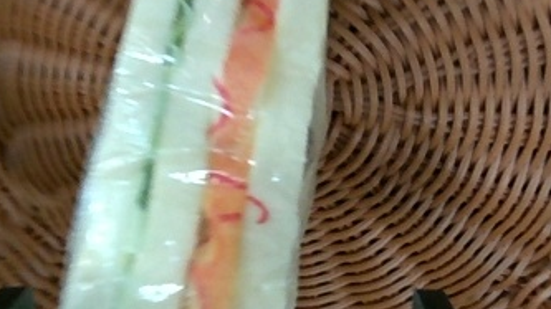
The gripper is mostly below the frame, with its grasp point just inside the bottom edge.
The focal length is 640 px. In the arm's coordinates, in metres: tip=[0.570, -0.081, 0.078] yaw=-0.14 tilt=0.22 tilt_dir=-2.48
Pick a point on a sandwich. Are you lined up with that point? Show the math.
Sandwich: at (222, 184)
Going straight down, the gripper lands at: (228, 298)
Offset right in the picture ~ 0.001 m
Offset up in the picture ~ 0.035 m
Picture right, in the arm's axes = (cos(yaw), sin(yaw)) = (cos(-0.14), sin(-0.14)) = (0.990, -0.140)
Picture up, in the arm's axes = (-sin(yaw), cos(yaw)) = (0.140, 0.990)
Move = offset right * picture right + offset up * picture up = 0.001 * (0.990, -0.140) + 0.035 * (0.140, 0.990) = (0.006, 0.035) m
Goal = tip + move = (0.570, -0.081) + (0.006, 0.035) = (0.576, -0.046) m
Distance to move = sqrt(0.006**2 + 0.035**2) = 0.036 m
Lined up (within 0.02 m)? 0.036 >= 0.02, so no
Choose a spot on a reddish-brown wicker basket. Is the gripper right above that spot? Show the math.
Reddish-brown wicker basket: at (538, 66)
Going straight down, the gripper lands at: (228, 298)
Offset right in the picture ~ 0.086 m
Offset up in the picture ~ 0.044 m
Picture right, in the arm's axes = (cos(yaw), sin(yaw)) = (cos(-0.14), sin(-0.14)) = (0.990, -0.140)
Picture up, in the arm's axes = (-sin(yaw), cos(yaw)) = (0.140, 0.990)
Move = offset right * picture right + offset up * picture up = 0.086 * (0.990, -0.140) + 0.044 * (0.140, 0.990) = (0.091, 0.032) m
Goal = tip + move = (0.570, -0.081) + (0.091, 0.032) = (0.661, -0.049) m
Distance to move = sqrt(0.091**2 + 0.032**2) = 0.096 m
Lined up (within 0.02 m)? 0.096 >= 0.02, so no
